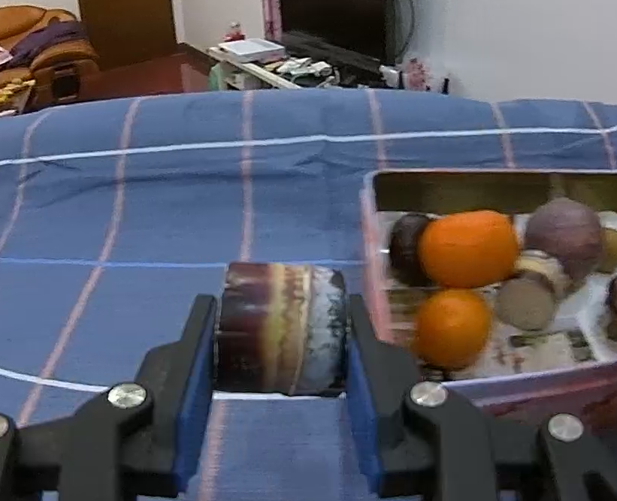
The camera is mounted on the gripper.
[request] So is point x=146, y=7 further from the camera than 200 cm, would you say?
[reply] Yes
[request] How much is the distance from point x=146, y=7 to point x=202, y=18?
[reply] ~77.4 cm
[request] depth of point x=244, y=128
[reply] ~30.5 cm
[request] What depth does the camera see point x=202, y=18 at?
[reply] ~342.1 cm
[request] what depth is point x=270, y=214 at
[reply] ~29.1 cm
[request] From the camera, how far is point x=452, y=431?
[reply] ~7.3 cm
